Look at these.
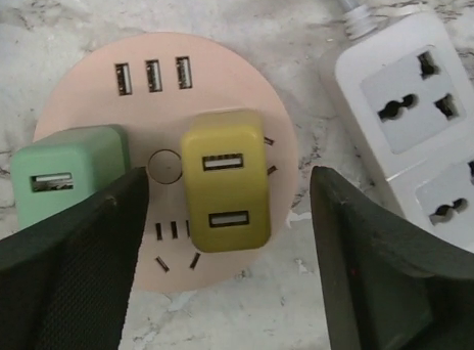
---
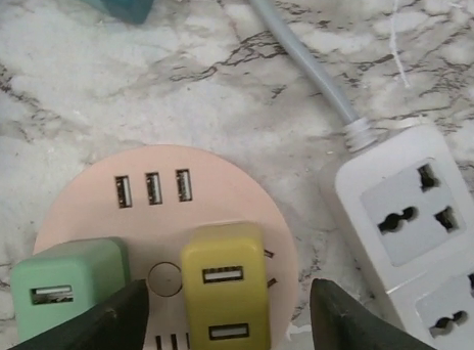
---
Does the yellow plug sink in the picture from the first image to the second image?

Yes

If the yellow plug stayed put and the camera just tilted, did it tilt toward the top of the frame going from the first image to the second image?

Yes

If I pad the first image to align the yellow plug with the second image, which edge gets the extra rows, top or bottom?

Top

